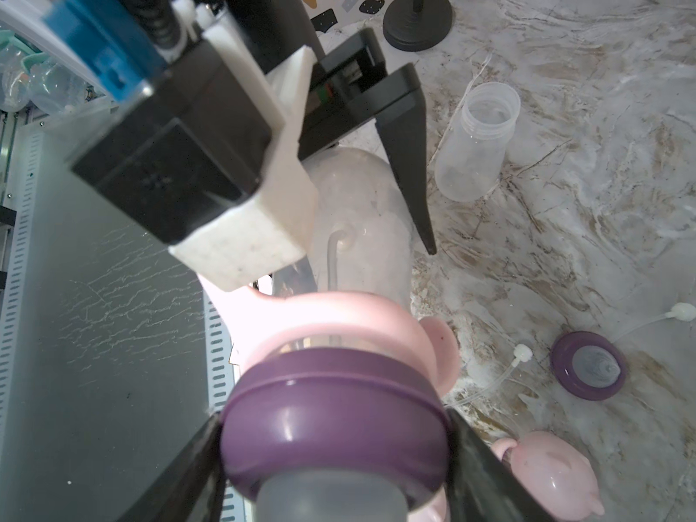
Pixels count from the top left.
<question>In terms of distance to the camera, which is greater: the surface at x=531, y=450 or the surface at x=187, y=434? Tell me briefly.</question>
<answer>Probably the surface at x=187, y=434.</answer>
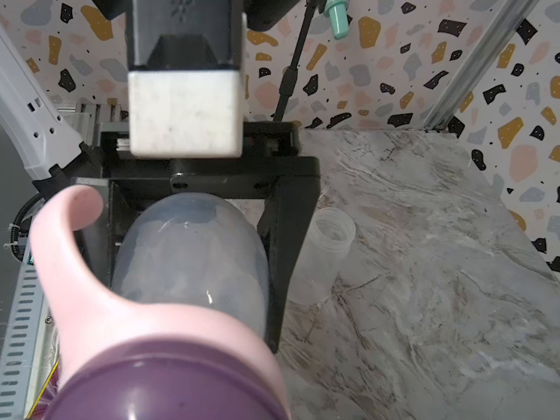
<question>In terms of distance to the camera, which is greater: the surface at x=543, y=398 or the surface at x=166, y=28? Tell me briefly.</question>
<answer>Probably the surface at x=543, y=398.</answer>
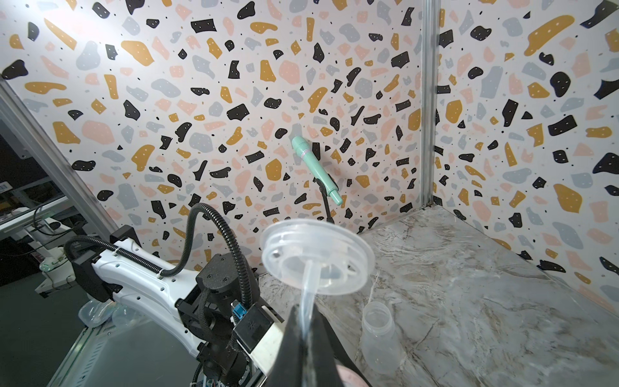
<question>In terms of distance to the camera, which is greater: the surface at x=552, y=162 or the surface at x=180, y=187? Tell me briefly.</question>
<answer>Probably the surface at x=180, y=187.</answer>
